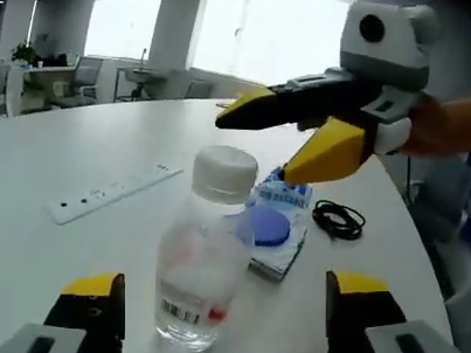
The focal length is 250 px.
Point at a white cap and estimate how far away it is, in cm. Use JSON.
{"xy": [224, 172], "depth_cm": 11.1}
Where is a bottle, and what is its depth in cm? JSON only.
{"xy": [203, 248], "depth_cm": 12.0}
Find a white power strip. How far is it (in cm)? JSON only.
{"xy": [67, 209], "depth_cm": 29.8}
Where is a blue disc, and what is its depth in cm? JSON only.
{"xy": [271, 227], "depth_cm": 36.0}
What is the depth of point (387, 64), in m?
0.14
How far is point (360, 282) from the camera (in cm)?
8.8
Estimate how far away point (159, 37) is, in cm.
283.7
